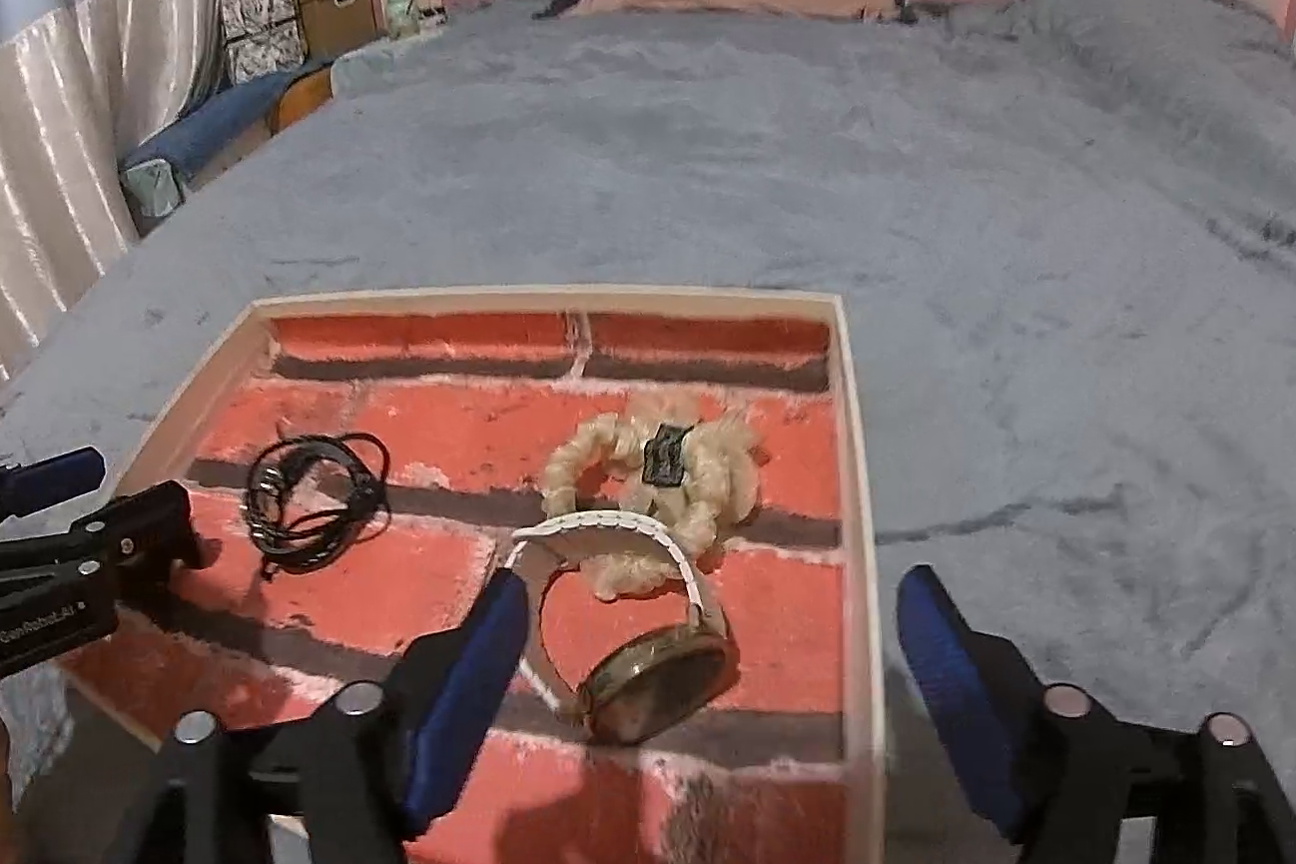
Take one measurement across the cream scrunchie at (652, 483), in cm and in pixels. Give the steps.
True span ≈ 7.1 cm
Edge pixels: (567, 441), (757, 496)
Span in pixels = sqrt((757 - 567)^2 + (496 - 441)^2) = 198 px
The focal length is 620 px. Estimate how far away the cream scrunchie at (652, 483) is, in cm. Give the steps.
Depth = focal length * true span / span in pixels = 620 * 7.1 / 198 = 22.2 cm
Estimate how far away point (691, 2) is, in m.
1.07
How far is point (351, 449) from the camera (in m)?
0.24
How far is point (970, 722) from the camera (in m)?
0.08
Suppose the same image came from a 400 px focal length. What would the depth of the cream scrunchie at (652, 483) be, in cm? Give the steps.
Depth = focal length * true span / span in pixels = 400 * 7.1 / 198 = 14.3 cm
